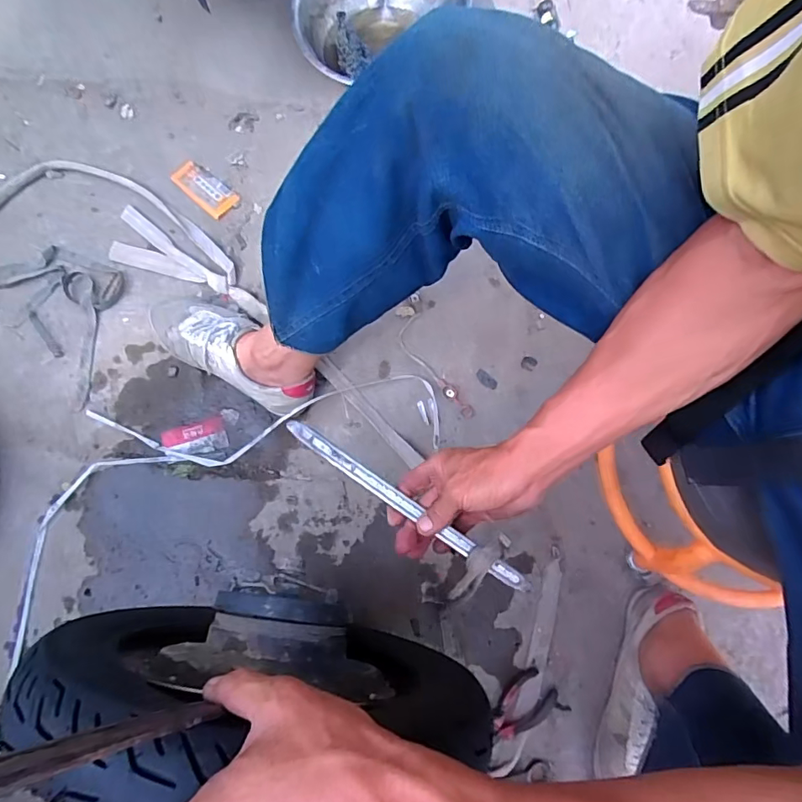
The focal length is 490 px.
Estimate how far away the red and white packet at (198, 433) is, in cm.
74.2
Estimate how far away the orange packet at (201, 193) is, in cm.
82.3
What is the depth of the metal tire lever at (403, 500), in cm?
49.4
